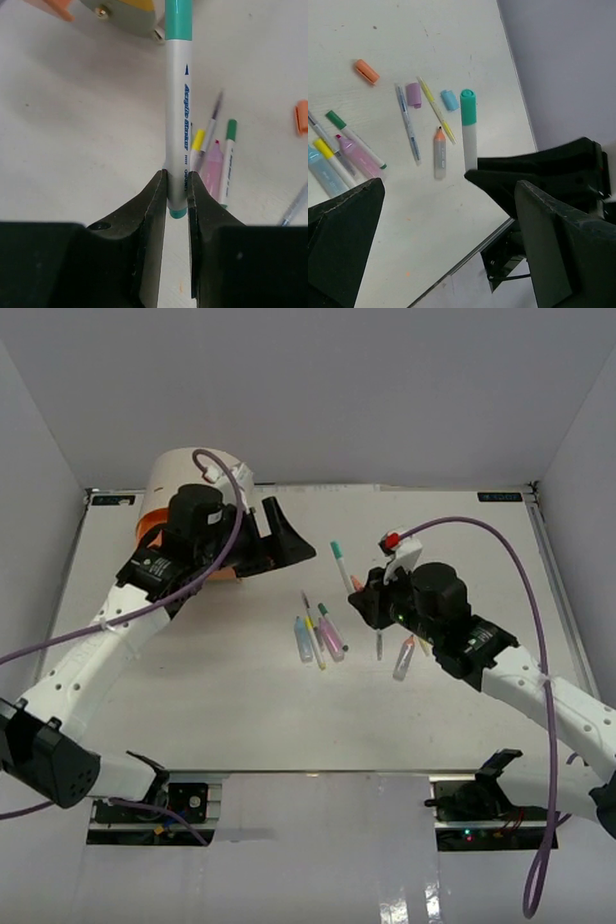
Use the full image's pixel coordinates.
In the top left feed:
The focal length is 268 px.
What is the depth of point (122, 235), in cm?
6.1
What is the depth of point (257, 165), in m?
0.349
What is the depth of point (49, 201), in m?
0.397
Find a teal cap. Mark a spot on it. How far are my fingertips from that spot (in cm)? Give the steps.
Where the fingertips would meet: pixel (178, 178), depth ≈ 14.9 cm
Teal cap: pixel (178, 11), depth ≈ 11.5 cm
Forward = object depth − fingertip depth = 11.5 − 14.9 = -3.4 cm
Right of the fingertips ≈ 0.2 cm
Down from the fingertips ≈ -7.6 cm
Distance = √(forward² + right² + down²) = √((-3.4)² + 0.2² + (-7.6)²) = 8.3 cm
